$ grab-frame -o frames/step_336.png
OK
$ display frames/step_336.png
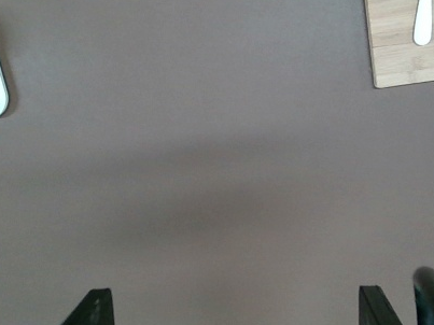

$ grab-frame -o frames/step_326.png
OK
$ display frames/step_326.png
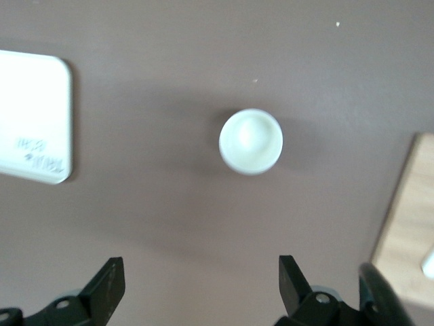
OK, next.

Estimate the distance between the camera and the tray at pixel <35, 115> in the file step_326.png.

47.0 centimeters.

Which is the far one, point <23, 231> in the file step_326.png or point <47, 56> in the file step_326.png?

Point <23, 231> in the file step_326.png.

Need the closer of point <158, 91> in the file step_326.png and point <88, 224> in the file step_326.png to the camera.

Point <158, 91> in the file step_326.png.

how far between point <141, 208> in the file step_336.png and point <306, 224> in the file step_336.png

24.8 centimeters.

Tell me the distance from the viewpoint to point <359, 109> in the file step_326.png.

36.0 centimeters.

